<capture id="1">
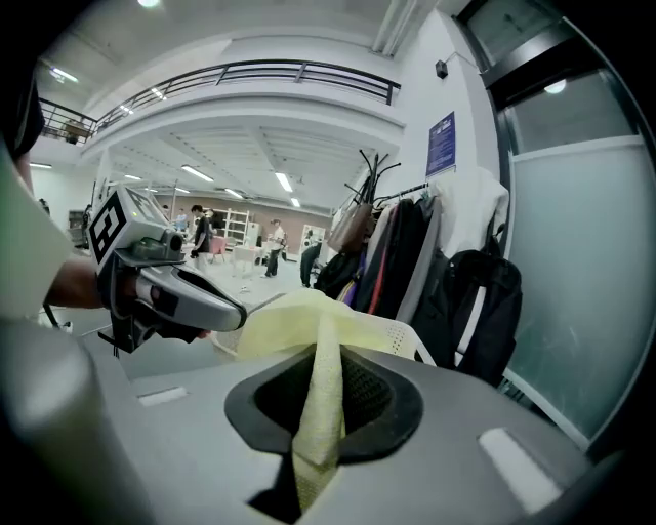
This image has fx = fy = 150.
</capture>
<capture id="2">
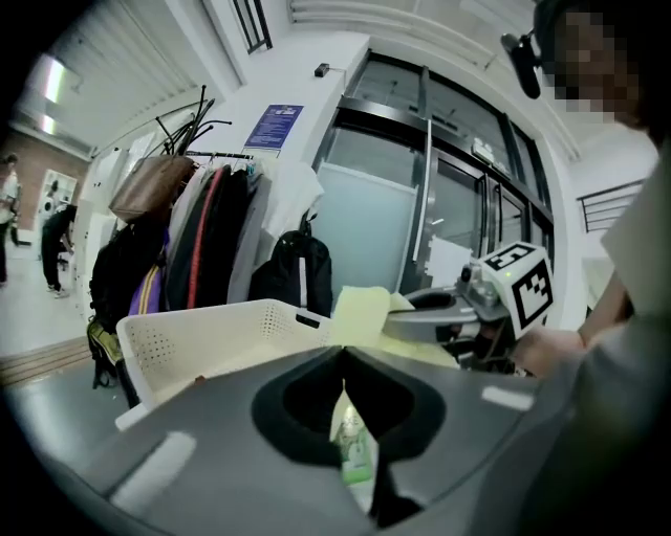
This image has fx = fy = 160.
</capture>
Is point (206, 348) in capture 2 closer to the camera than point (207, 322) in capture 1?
Nope.
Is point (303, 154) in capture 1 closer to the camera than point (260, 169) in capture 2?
Nope.
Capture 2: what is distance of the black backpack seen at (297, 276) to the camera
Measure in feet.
2.1 feet.
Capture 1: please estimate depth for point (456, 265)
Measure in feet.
1.3 feet.
